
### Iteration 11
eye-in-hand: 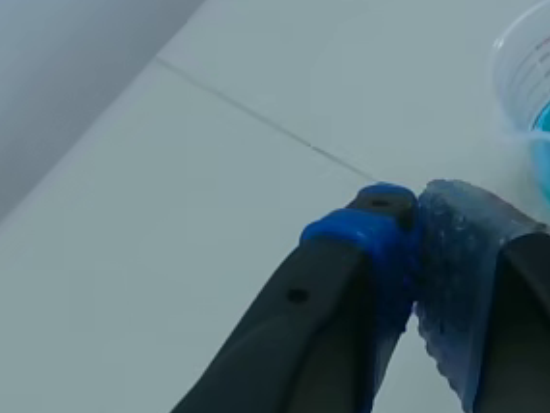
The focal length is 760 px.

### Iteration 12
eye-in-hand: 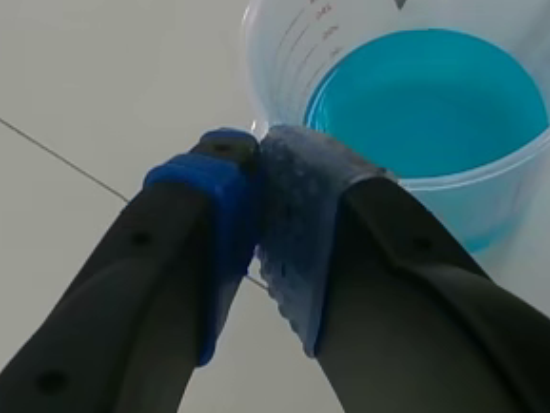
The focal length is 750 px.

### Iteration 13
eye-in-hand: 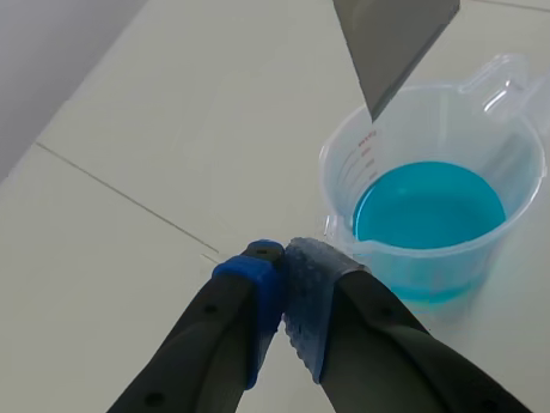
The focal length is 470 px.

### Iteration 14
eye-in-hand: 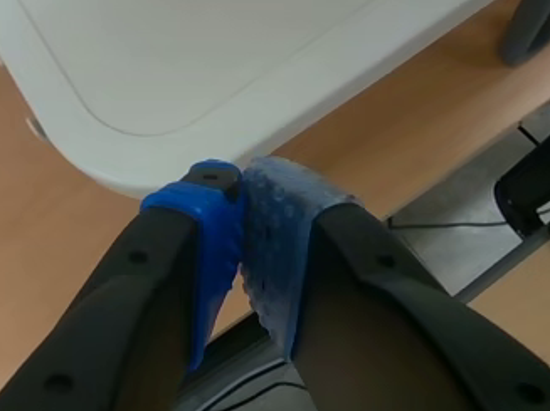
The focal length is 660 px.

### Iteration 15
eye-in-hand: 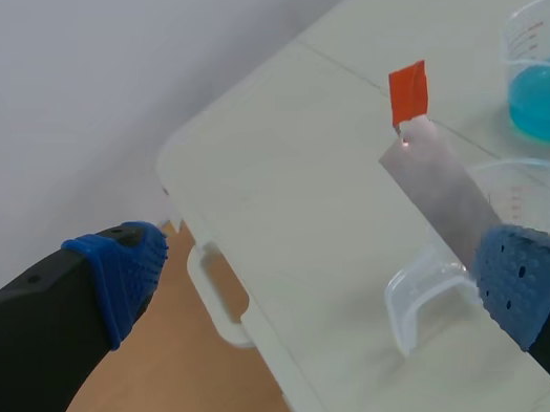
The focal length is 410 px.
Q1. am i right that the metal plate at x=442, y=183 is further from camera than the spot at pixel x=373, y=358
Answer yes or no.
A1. No

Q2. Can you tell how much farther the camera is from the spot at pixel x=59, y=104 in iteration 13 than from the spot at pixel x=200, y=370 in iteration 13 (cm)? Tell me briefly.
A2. About 53.0 cm.

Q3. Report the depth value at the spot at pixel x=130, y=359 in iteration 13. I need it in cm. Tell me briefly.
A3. Somewhere near 30.4 cm.

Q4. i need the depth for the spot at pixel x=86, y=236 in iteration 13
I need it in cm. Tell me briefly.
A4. Maybe 36.8 cm.

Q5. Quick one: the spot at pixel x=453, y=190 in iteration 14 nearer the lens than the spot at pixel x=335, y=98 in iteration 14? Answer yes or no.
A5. No

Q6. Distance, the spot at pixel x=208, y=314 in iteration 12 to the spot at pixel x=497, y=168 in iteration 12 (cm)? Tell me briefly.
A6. Best guess: 11.4 cm.

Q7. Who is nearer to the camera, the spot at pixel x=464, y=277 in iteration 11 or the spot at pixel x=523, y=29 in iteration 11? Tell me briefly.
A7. Closer: the spot at pixel x=464, y=277 in iteration 11

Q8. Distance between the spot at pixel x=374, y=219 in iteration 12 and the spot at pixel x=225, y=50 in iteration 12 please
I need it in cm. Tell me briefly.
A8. About 23.8 cm apart.

